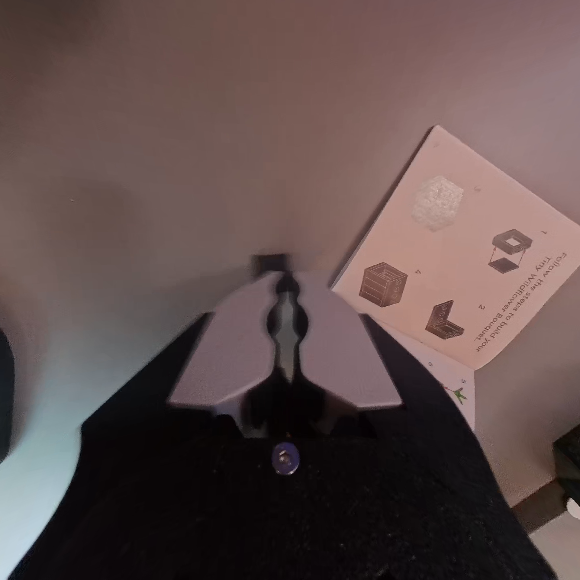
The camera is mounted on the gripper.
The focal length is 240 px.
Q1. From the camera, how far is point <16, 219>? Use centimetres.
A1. 13.8 centimetres

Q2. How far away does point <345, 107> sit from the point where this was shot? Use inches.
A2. 4.6 inches

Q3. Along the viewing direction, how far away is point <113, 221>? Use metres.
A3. 0.138 metres

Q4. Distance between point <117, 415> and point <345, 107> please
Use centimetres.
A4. 14.9 centimetres

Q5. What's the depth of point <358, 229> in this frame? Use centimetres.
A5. 13.9 centimetres

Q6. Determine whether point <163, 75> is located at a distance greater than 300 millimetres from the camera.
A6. nope

